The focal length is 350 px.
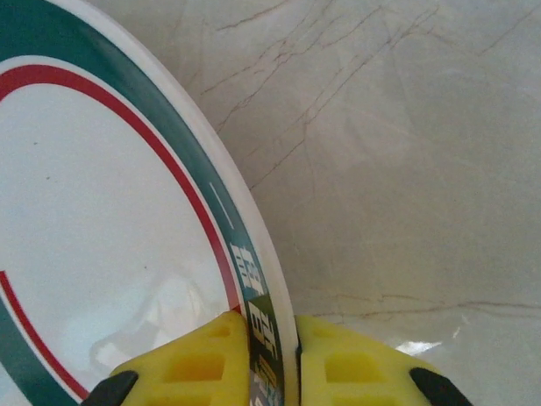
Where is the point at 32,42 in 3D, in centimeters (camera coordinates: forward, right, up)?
(9.3, -6.5, 4.4)

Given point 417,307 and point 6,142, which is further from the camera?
point 6,142

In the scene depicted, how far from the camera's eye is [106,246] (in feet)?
0.391

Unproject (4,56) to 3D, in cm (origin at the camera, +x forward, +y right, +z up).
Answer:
(10.3, -8.0, 4.4)

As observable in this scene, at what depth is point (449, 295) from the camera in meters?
0.082

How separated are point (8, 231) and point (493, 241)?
16.8 centimetres

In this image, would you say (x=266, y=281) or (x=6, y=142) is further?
(x=6, y=142)

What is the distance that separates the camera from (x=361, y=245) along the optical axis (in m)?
0.088

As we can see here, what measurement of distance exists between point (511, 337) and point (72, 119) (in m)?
0.133

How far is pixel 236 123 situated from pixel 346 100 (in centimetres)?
3.0

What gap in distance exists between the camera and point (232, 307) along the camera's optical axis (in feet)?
0.320

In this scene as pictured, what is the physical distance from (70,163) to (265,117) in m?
0.070

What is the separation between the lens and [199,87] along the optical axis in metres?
0.094

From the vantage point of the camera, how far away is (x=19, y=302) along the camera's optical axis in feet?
0.486

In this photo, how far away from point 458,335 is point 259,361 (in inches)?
1.94

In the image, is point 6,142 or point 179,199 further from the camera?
point 6,142

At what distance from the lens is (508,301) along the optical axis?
77 mm

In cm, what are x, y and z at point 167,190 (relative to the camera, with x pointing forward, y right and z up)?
(9.9, -2.9, 0.4)

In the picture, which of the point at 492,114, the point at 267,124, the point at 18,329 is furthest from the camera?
the point at 18,329

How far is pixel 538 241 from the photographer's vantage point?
2.81 inches

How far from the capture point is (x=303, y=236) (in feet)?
0.308

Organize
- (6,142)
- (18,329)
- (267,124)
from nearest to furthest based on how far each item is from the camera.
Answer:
1. (267,124)
2. (6,142)
3. (18,329)

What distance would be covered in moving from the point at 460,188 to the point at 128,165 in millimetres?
89
